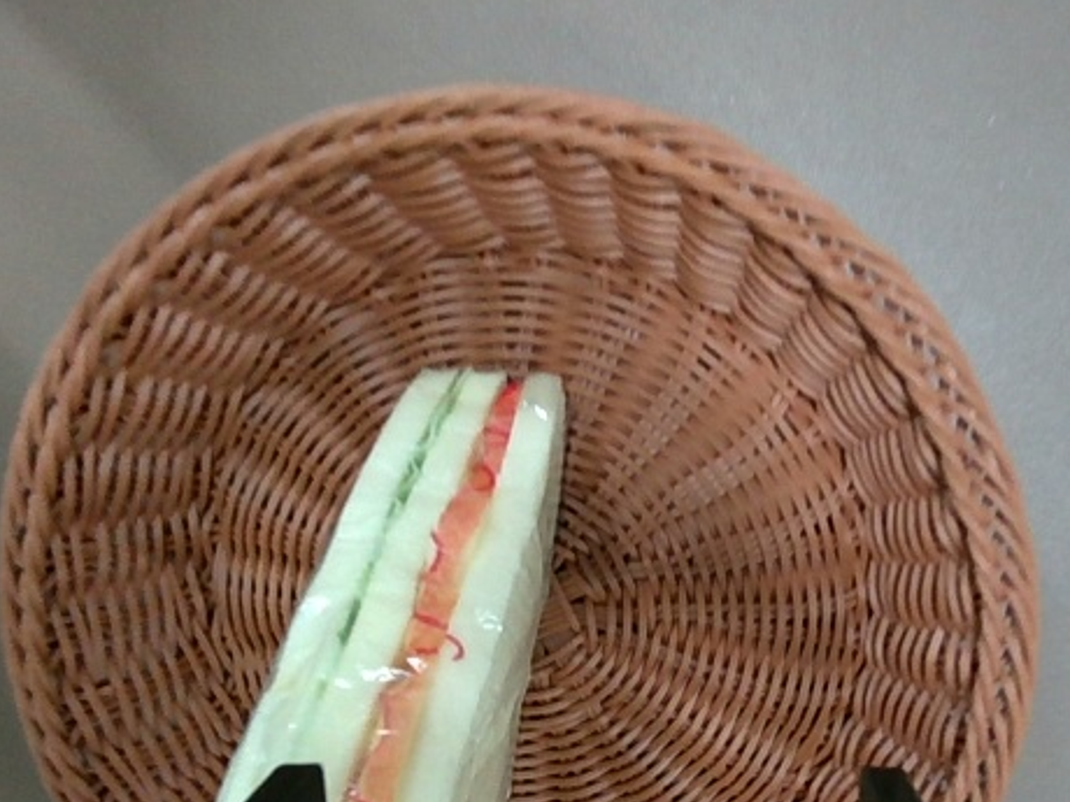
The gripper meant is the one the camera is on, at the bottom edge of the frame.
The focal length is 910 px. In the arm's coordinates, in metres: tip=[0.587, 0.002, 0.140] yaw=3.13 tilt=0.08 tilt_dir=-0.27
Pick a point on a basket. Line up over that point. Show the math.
Basket: pixel (792, 605)
Going straight down, the gripper lands at: (656, 599)
Offset right in the picture ~ 0.043 m
Offset up in the picture ~ -0.002 m
Picture right, in the arm's axes = (cos(yaw), sin(yaw)) = (cos(3.13), sin(3.13)) = (-1.000, 0.012)
Picture up, in the arm's axes = (-sin(yaw), cos(yaw)) = (-0.012, -1.000)
Move = offset right * picture right + offset up * picture up = 0.043 * (-1.000, 0.012) + (-0.002) * (-0.012, -1.000) = (-0.043, 0.003) m
Goal = tip + move = (0.587, 0.002) + (-0.043, 0.003) = (0.544, 0.005) m
Length of the move = sqrt((-0.043)**2 + 0.003**2) = 0.043 m
Lined up before the move (within 0.02 m)? 0.043 >= 0.02, so no
